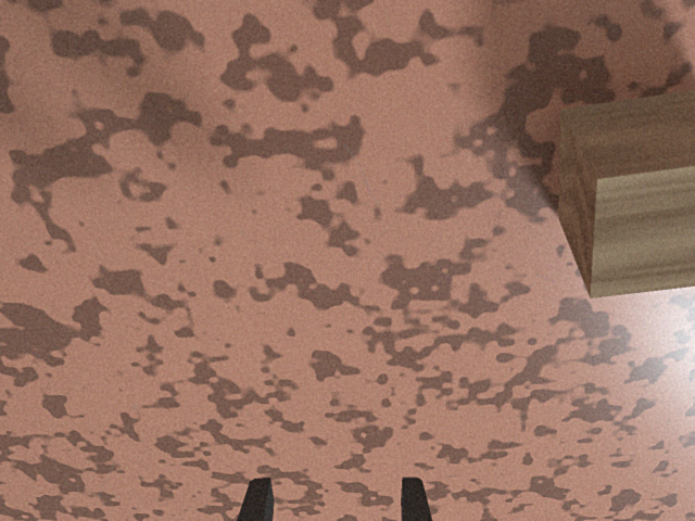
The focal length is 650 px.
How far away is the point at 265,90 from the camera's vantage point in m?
0.121

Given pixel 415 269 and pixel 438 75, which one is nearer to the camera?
pixel 438 75

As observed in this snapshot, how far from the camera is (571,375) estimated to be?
16.6 centimetres

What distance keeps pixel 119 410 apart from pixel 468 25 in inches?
5.36

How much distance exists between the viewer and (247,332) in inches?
6.31

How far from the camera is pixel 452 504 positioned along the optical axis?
20.5 centimetres

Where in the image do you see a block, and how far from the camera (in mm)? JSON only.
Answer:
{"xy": [656, 192], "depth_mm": 102}

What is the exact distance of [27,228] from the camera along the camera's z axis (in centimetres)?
14.3

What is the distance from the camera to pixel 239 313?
6.15 inches

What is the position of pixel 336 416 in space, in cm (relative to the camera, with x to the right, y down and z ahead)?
(-0.3, 4.3, 17.9)

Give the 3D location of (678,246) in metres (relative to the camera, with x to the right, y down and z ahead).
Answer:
(0.057, -0.002, 0.109)

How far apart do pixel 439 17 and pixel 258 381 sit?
0.338 feet

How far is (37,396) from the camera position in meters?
0.178

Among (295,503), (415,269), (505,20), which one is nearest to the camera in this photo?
(505,20)

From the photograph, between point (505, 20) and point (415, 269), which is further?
point (415, 269)

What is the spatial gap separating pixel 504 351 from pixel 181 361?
0.082 meters

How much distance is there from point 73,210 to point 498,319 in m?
0.099

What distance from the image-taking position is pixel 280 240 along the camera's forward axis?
14.2cm
